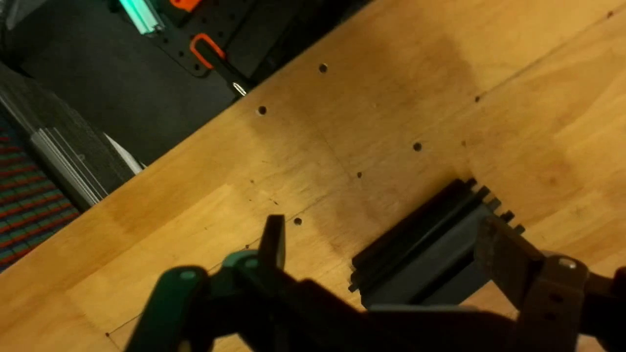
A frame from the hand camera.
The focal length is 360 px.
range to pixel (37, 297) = 470 mm
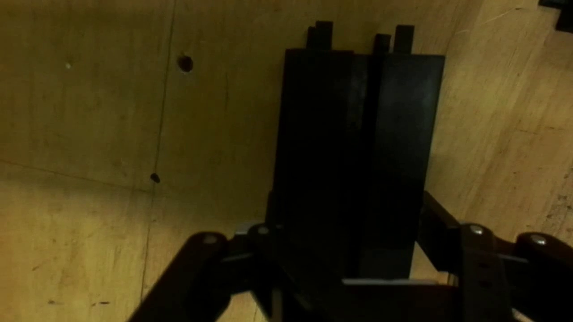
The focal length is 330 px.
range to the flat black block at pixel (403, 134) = 139 mm
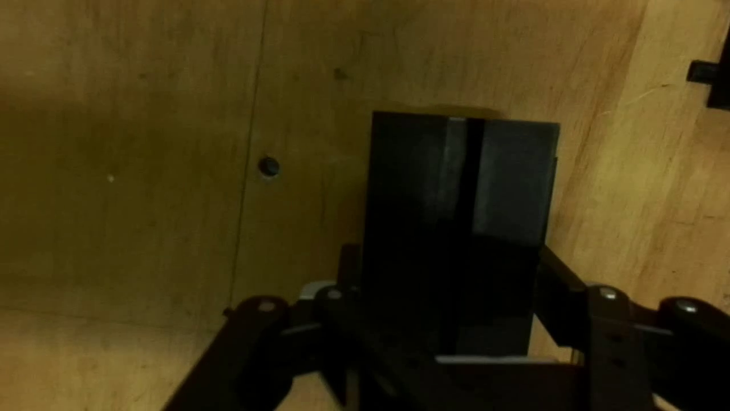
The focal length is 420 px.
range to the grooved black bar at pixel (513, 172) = 146 mm
